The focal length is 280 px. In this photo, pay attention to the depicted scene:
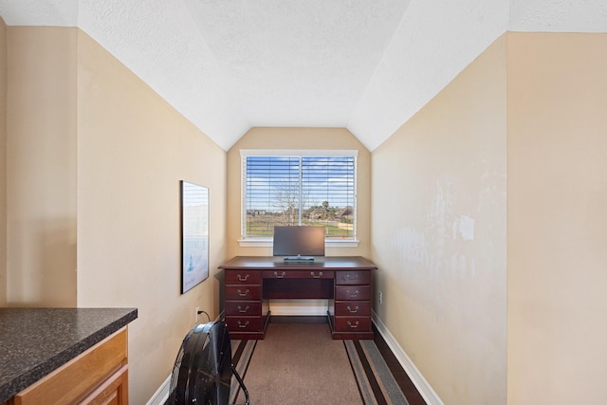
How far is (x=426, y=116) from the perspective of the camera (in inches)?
84.0

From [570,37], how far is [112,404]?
8.01 feet

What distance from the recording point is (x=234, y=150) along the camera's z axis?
12.7 ft

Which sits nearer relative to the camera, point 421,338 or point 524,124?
point 524,124

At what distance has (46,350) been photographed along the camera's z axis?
0.81m

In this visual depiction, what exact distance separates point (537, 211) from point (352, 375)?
77.2 inches

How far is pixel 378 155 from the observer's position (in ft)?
11.5

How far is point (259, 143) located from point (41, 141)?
2714 mm

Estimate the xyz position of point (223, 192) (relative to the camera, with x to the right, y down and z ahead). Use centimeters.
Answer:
(-105, -14, 369)

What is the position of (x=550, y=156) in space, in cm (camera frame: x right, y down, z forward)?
(111, -21, 126)

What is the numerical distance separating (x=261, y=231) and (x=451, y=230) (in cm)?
265

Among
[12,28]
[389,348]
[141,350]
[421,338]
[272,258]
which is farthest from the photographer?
[272,258]

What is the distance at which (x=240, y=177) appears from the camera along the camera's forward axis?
3873mm

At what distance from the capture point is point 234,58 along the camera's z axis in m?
2.12

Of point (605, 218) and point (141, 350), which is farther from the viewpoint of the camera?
point (141, 350)

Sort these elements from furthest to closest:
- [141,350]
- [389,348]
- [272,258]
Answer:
[272,258] > [389,348] > [141,350]

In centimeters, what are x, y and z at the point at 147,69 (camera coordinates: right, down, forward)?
(-94, -80, 170)

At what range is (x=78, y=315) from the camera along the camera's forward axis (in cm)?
108

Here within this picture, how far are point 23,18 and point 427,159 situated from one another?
2.38 metres

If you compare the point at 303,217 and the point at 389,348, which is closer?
the point at 389,348

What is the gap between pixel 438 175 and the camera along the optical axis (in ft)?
6.37

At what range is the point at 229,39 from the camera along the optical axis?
188 cm

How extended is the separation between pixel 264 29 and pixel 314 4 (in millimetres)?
384
